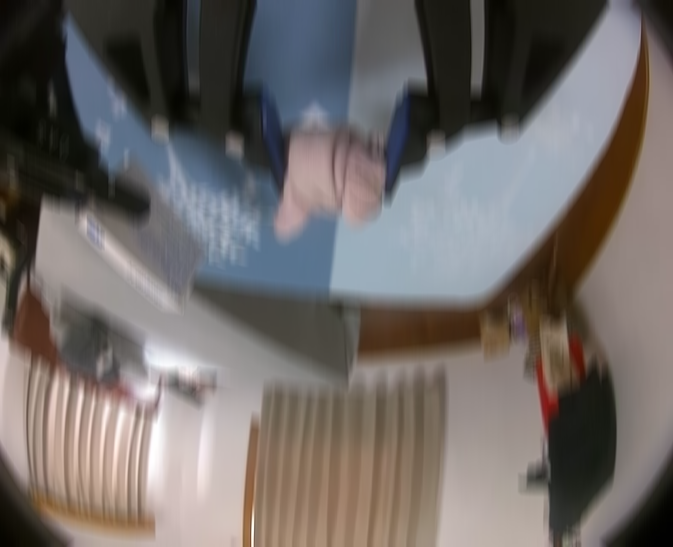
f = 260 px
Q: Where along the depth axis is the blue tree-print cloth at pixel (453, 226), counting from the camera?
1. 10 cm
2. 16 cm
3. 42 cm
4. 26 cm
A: 4.
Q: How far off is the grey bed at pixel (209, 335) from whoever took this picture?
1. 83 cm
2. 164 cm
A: 1.
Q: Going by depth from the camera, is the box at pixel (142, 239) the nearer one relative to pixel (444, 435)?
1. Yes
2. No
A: 1.
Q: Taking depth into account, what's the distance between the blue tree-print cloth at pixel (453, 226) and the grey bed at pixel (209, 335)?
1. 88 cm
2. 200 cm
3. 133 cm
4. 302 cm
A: 1.
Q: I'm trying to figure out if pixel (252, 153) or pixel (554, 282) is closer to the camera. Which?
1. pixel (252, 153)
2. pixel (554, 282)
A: 1.
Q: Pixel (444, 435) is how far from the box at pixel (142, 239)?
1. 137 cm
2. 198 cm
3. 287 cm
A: 2.
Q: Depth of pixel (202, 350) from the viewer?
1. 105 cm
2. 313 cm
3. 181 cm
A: 1.
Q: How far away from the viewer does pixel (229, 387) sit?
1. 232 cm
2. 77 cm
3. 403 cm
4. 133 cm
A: 1.
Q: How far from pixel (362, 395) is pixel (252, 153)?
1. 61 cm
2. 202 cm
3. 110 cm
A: 2.
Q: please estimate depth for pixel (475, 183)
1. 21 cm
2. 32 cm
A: 1.
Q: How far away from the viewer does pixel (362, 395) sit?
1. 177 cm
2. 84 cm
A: 1.
